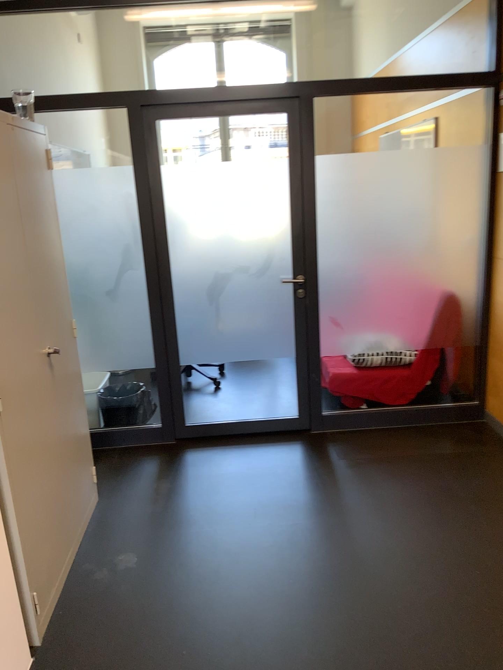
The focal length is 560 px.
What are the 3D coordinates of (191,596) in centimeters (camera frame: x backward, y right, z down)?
(-221, -23, 107)

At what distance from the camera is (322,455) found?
132 inches

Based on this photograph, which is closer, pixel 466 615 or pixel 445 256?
pixel 466 615

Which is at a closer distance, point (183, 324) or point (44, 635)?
point (44, 635)

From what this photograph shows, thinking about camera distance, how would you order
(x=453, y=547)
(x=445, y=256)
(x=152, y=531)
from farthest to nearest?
(x=445, y=256), (x=152, y=531), (x=453, y=547)

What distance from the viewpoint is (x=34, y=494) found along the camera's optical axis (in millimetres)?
2066

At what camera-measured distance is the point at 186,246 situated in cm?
340

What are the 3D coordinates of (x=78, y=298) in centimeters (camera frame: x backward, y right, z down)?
(-342, -106, -18)

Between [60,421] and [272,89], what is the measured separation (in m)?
2.15

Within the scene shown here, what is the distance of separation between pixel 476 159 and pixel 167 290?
203cm

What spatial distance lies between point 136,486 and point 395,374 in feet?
5.89

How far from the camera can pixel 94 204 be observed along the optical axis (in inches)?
130

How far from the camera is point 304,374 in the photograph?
3592mm

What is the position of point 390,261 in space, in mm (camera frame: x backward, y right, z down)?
(-3453, 868, -409)

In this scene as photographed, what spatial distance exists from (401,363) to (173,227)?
1.72m

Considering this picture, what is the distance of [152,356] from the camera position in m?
3.46

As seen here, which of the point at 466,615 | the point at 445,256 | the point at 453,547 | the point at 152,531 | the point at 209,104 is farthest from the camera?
the point at 445,256

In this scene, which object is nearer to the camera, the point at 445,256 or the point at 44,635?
the point at 44,635

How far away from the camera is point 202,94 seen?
316cm

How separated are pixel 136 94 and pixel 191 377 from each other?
172 cm

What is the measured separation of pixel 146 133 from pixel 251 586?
2.43 meters

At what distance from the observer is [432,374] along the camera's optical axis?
3.73 meters

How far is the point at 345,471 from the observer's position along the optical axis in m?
3.13
